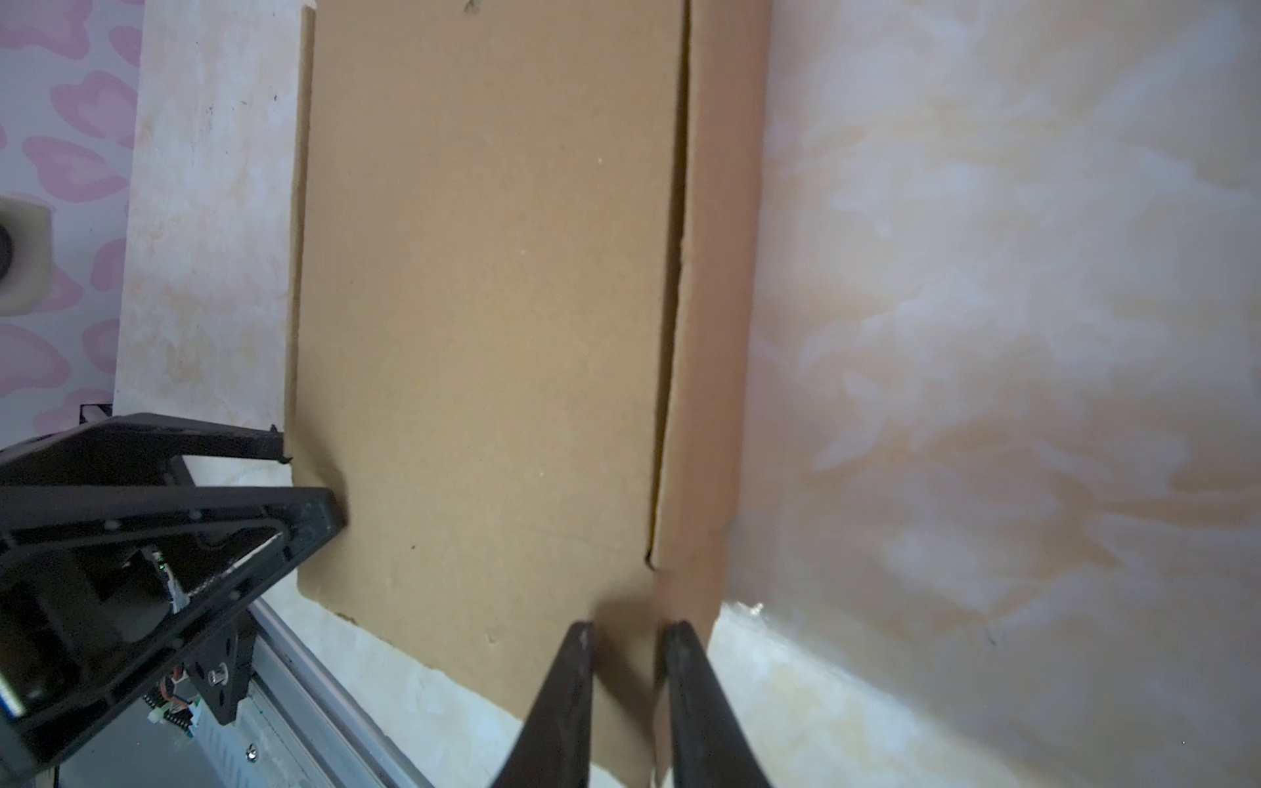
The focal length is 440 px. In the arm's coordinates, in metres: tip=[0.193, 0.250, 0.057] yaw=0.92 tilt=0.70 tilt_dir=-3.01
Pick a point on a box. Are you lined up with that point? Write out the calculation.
Box: at (536, 157)
Going straight down, the gripper lands at: (623, 646)
Offset right in the image ≈ -0.023 m
Offset up in the image ≈ 0.104 m
Image right, in the arm's axes = (cos(yaw), sin(yaw)) = (cos(0.92), sin(0.92)) = (0.606, 0.796)
Image up, in the arm's axes = (-sin(yaw), cos(yaw)) = (-0.796, 0.606)
Move = offset right × image right + offset up × image up = -0.023 × (0.606, 0.796) + 0.104 × (-0.796, 0.606) = (-0.097, 0.045) m
New position = tip + move = (0.193, 0.250) + (-0.097, 0.045) = (0.096, 0.295) m
Distance to move = √((-0.097)² + 0.045²) = 0.107 m
Lined up (within 0.02 m)? 0.107 ≥ 0.02, so no
